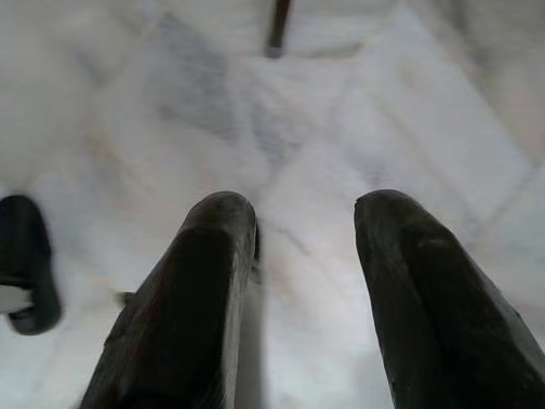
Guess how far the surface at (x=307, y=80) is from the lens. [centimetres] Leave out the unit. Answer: 62.4
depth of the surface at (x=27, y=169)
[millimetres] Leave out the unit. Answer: 629
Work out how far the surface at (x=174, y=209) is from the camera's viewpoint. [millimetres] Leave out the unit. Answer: 640
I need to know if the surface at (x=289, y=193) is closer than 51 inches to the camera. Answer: yep
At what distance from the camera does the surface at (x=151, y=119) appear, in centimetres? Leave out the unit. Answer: 62.6
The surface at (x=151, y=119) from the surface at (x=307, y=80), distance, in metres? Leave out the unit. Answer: 0.233
